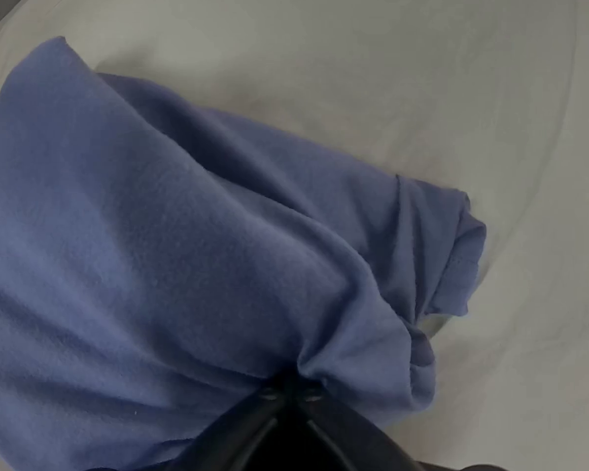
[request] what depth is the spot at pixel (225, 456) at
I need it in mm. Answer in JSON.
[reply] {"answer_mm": 55}
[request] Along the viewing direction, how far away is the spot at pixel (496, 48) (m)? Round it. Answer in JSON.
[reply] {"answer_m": 0.15}
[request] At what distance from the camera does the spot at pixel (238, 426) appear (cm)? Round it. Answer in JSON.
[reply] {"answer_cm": 7}
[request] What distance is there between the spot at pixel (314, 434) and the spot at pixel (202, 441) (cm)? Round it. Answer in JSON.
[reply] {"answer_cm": 3}
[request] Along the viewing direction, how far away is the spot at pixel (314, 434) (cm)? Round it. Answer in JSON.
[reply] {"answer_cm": 7}
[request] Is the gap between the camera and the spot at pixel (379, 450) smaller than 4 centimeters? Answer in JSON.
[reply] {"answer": false}
